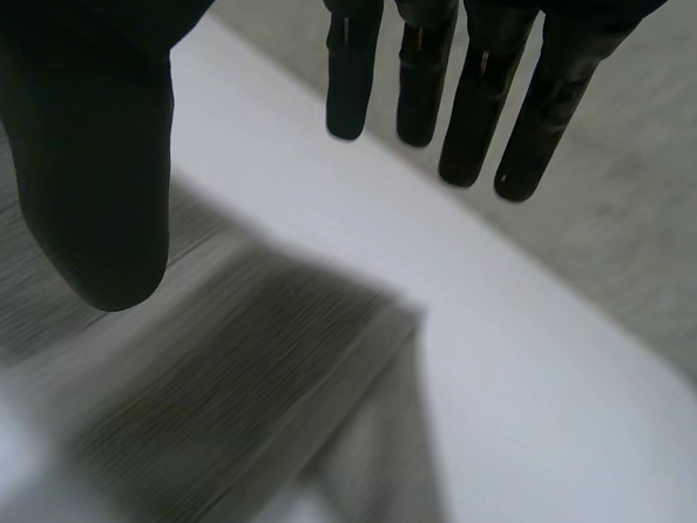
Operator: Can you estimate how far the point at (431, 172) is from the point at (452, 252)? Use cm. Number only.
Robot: 16.3
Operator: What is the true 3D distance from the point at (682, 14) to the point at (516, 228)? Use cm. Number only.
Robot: 28.6
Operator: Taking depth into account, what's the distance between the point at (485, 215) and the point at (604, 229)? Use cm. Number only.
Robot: 14.9
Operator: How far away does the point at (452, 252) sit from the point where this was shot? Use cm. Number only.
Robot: 53.4
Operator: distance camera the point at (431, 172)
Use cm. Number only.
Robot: 65.1
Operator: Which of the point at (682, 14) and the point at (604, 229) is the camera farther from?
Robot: point at (604, 229)
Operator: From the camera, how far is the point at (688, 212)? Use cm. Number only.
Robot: 54.8
